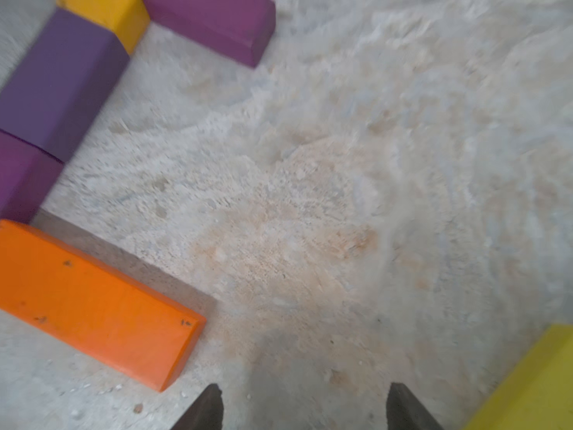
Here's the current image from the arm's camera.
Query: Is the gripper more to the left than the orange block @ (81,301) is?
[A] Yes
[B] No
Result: [B]
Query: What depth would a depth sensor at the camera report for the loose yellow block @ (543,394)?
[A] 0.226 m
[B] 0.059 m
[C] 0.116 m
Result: [C]
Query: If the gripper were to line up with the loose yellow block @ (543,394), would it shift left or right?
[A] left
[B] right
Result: [B]
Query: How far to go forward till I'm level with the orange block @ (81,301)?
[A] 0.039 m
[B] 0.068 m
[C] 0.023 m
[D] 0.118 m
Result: [C]
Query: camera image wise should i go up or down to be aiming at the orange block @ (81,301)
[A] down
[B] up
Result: [B]
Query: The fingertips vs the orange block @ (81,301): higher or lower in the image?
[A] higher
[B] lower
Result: [B]
